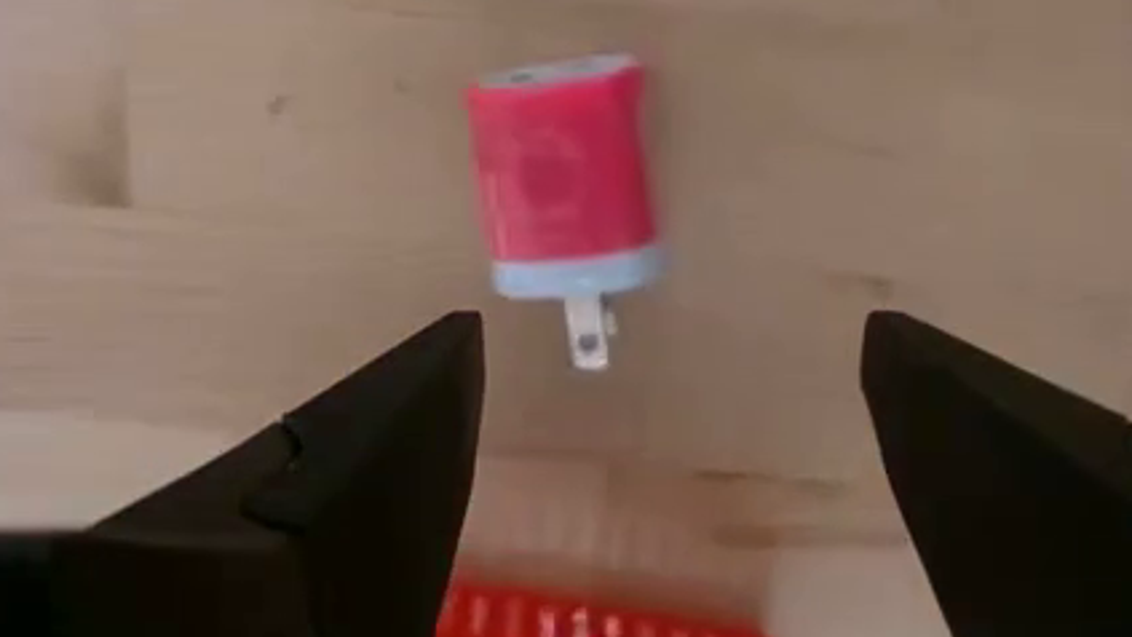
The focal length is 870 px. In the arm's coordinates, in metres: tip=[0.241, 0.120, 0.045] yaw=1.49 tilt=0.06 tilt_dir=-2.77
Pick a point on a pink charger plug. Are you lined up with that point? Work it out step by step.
Pink charger plug: pixel (560, 180)
Going straight down, the gripper lands at: (667, 202)
Gap right in the image ≈ -0.018 m
Gap up in the image ≈ 0.012 m
Image right, in the arm's axes = (cos(yaw), sin(yaw)) = (cos(1.49), sin(1.49)) = (0.081, 0.997)
Image up, in the arm's axes = (-sin(yaw), cos(yaw)) = (-0.997, 0.081)
Move = gap right × image right + gap up × image up = -0.018 × (0.081, 0.997) + 0.012 × (-0.997, 0.081) = (-0.013, -0.017) m
New position = tip + move = (0.241, 0.120) + (-0.013, -0.017) = (0.228, 0.103) m
Distance to move = √((-0.013)² + (-0.017)²) = 0.021 m
Lined up (within 0.02 m)? 0.021 ≥ 0.02, so no
